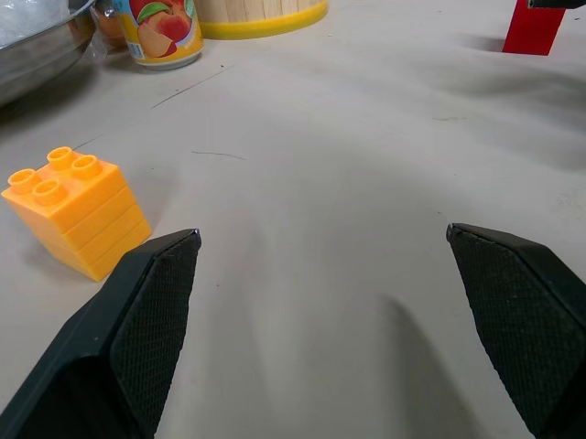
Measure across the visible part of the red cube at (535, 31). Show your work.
True size: about 3.1 cm
Endpoints: (510, 23), (555, 37)
Size in pixels = sqrt((555 - 510)^2 + (37 - 23)^2) = 47 px
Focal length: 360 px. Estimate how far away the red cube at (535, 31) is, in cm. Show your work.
Distance = focal length * true size / size in pixels = 360 * 3.1 / 47 = 23.7 cm
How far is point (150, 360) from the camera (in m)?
0.068
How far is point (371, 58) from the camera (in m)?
0.288
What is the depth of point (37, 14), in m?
0.288
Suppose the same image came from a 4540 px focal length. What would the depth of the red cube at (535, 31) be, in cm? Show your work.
Distance = focal length * true size / size in pixels = 4540 * 3.1 / 47 = 299.4 cm
